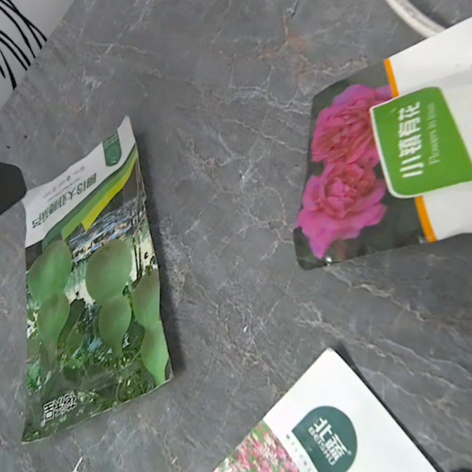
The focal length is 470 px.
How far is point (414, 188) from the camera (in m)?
0.177
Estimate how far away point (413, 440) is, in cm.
17.8
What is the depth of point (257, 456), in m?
0.205
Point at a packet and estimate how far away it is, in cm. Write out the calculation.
Position in the image: (98, 358)
Edge pixels: (96, 414), (97, 147)
Size in pixels = √((97 - 96)² + (414 - 147)²) = 267 px
Actual size ≈ 17.2 cm
Depth = focal length × actual size / size in pixels = 470 × 17.2 / 267 = 30.3 cm
